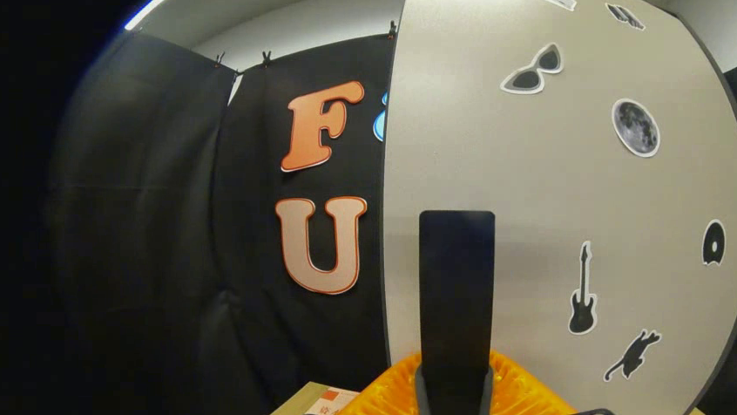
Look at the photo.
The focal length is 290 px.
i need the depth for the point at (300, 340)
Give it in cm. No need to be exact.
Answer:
~74 centimeters.
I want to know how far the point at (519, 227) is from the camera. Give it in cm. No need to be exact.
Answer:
~15 centimeters.
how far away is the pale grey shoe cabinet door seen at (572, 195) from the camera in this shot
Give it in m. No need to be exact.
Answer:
~0.14 meters.
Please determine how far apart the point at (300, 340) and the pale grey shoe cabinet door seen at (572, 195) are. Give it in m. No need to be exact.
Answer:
~0.82 meters.
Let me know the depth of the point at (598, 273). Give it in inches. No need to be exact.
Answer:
~5 inches.
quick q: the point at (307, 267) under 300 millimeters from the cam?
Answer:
No.
